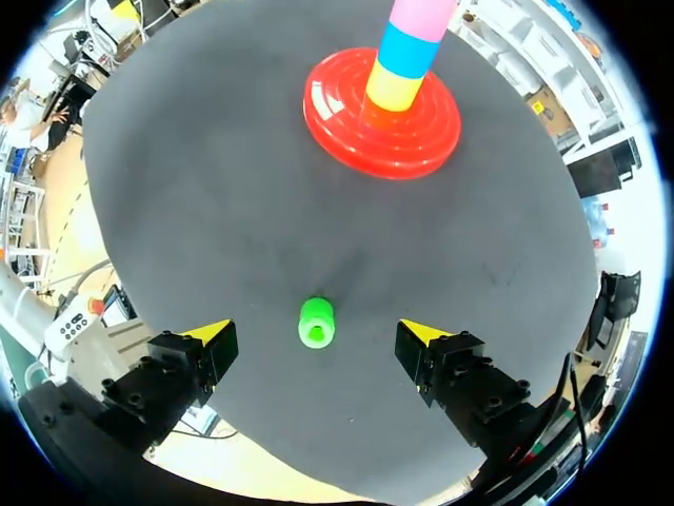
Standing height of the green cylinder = 0.052 metres.
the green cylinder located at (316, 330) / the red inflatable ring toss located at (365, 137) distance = 0.157 metres.
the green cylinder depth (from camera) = 0.141 metres.
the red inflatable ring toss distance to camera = 0.172 metres.
